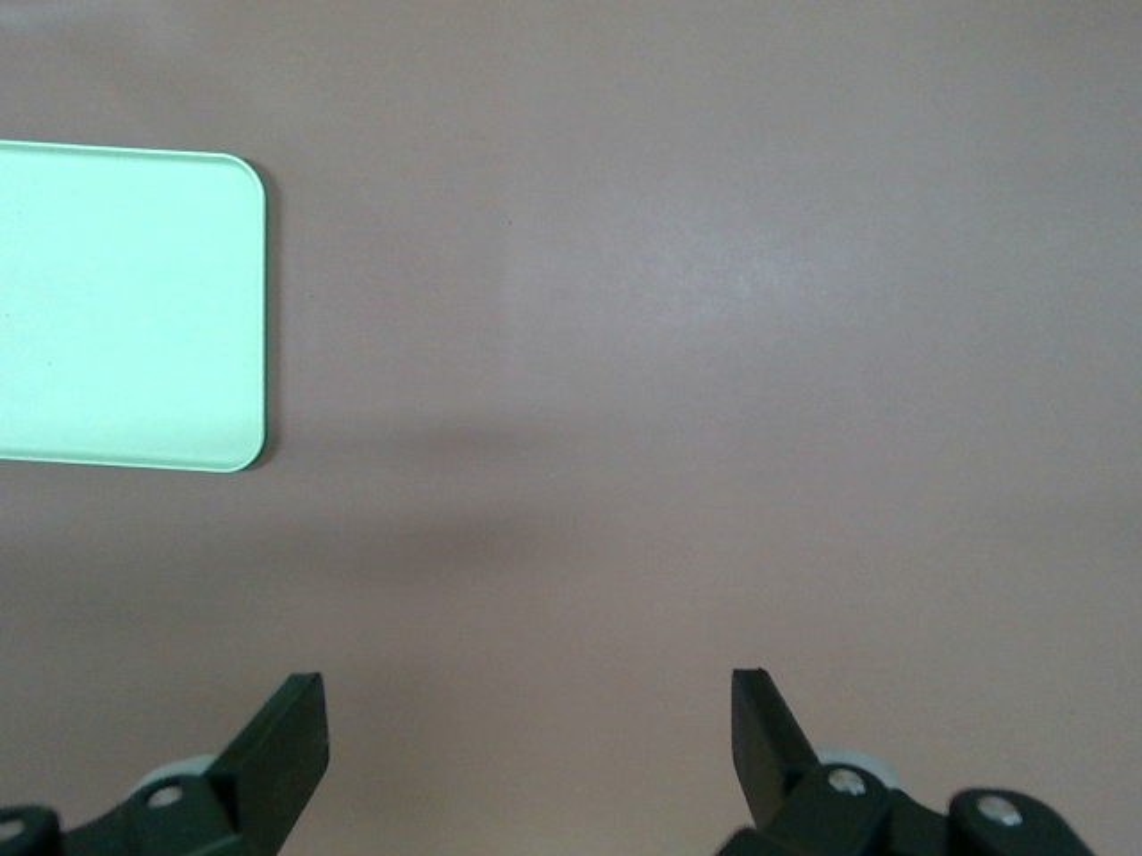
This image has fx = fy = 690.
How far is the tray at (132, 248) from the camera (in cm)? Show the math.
Actual size ≈ 26.8 cm
Opposite edges: (132, 150), (132, 466)
Apparent size = 466 − 150 = 316 px
Depth = focal length × actual size / apparent size = 690 × 26.8 / 316 = 58.5 cm
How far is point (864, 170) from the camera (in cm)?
56.0
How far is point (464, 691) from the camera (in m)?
0.63
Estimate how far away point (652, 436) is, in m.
0.59
